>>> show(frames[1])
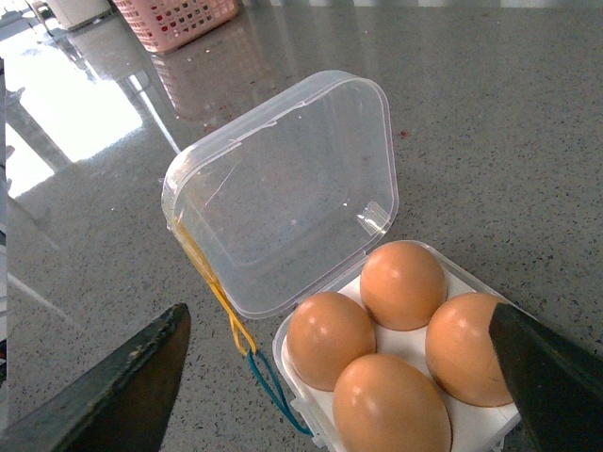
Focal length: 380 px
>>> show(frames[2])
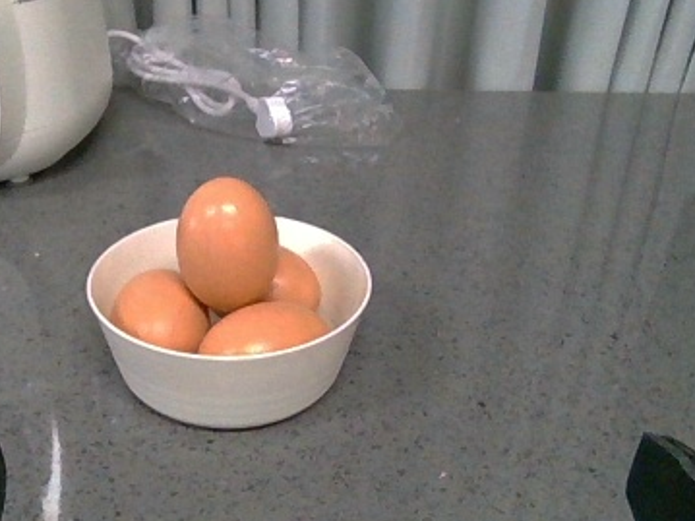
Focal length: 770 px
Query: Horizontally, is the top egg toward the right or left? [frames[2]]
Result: left
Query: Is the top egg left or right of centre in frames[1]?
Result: right
